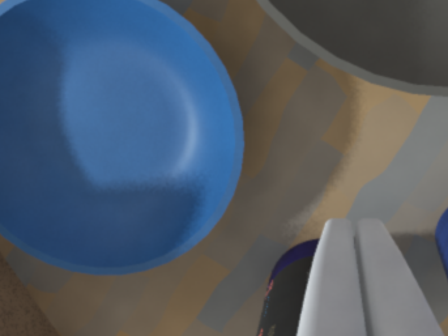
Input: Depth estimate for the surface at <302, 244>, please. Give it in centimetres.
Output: The camera is 25.3 centimetres from the surface at <302, 244>.
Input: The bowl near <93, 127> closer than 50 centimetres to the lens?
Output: yes
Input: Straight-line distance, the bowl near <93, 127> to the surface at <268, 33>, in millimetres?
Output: Estimated: 73 millimetres.
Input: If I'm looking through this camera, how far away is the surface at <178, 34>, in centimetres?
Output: Roughly 22.1 centimetres from the viewpoint.
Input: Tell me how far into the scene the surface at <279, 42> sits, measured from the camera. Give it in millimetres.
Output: Somewhere near 234 millimetres.
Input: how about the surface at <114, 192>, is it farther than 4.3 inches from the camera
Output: yes
